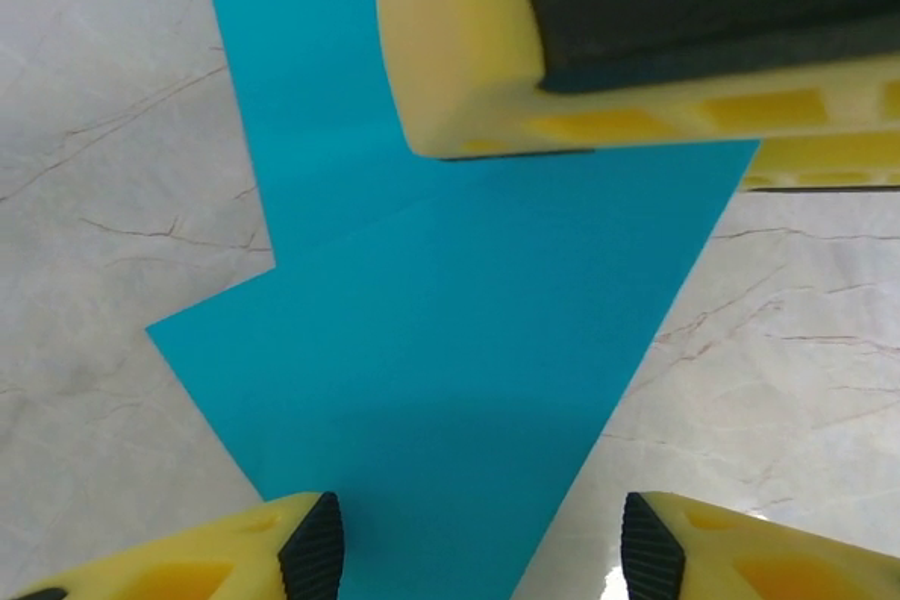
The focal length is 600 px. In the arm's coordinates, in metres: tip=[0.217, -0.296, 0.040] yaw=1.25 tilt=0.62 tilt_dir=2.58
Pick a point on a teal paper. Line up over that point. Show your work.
Teal paper: at (435, 353)
Going straight down, the gripper lands at: (461, 498)
Gap right in the picture ≈ -0.005 m
Gap up in the picture ≈ 0.028 m
Picture right, in the arm's axes = (cos(yaw), sin(yaw)) = (cos(1.25), sin(1.25)) = (0.315, 0.949)
Picture up, in the arm's axes = (-sin(yaw), cos(yaw)) = (-0.949, 0.315)
Move = gap right * picture right + gap up * picture up = -0.005 * (0.315, 0.949) + 0.028 * (-0.949, 0.315) = (-0.028, 0.004) m
New position = tip + move = (0.217, -0.296) + (-0.028, 0.004) = (0.189, -0.292) m
Distance to move = sqrt((-0.028)^2 + 0.004^2) = 0.028 m
Already lined up (within 0.02 m)? 0.028 >= 0.02, so no
